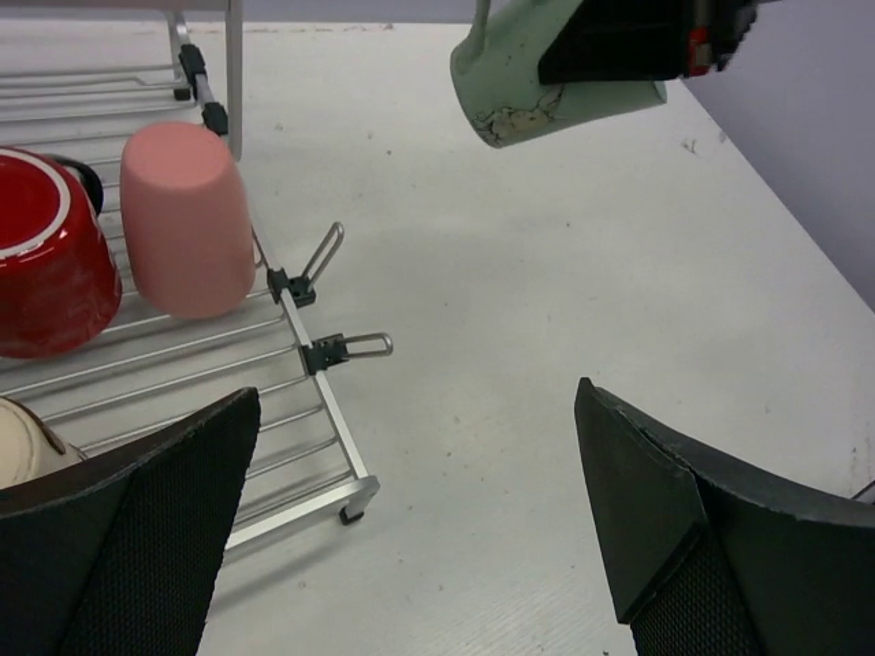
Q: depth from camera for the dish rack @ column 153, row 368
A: 14.6 inches
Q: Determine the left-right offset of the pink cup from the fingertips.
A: 4.9 inches to the left
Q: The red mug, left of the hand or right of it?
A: Left
